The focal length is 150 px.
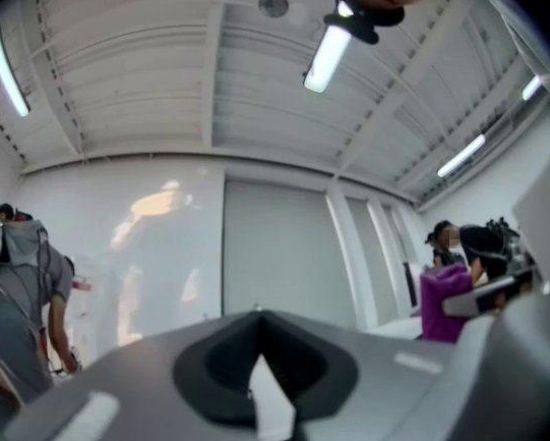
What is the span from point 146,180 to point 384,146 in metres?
3.30

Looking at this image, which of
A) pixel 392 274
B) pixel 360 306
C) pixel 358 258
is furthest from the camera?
pixel 392 274

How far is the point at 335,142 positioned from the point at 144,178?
8.119ft

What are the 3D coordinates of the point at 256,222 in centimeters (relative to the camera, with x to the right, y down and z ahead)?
(-20.9, 2.2, 175.1)

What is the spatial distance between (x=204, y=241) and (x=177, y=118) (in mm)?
1443

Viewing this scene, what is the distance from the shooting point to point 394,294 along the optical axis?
6.445ft

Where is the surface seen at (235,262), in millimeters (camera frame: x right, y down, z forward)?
(-391, 413, 1444)

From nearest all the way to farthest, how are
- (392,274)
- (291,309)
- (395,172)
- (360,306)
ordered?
1. (291,309)
2. (360,306)
3. (392,274)
4. (395,172)

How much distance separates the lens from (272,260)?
1.59m

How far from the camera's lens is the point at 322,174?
233.9cm

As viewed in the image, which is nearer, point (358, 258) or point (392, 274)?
point (358, 258)

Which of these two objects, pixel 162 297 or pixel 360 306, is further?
pixel 360 306

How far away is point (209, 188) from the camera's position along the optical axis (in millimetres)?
1573

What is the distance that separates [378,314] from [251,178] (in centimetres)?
256.7

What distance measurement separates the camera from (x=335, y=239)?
2.04 metres

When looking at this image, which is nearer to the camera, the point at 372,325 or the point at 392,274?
the point at 372,325

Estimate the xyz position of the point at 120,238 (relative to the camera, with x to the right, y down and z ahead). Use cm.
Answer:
(-140.8, 13.5, 99.8)

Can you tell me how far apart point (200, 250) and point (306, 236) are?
123.6 cm

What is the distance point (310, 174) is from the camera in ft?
7.31

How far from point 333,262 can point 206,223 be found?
61.41 inches

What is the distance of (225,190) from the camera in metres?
1.83

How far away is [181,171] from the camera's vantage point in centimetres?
156.8

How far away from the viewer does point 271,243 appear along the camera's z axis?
5.518 feet
